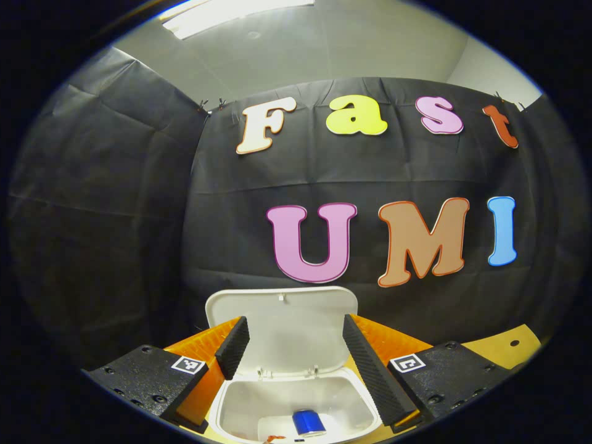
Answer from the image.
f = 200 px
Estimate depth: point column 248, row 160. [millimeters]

~754 mm.

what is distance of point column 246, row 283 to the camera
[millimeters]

~738 mm.

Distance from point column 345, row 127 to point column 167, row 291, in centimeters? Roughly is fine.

~102 cm.

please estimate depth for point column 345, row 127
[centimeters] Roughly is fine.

~65 cm.

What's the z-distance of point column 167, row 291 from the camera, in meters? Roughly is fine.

~0.61 m.

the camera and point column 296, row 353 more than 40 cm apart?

No.

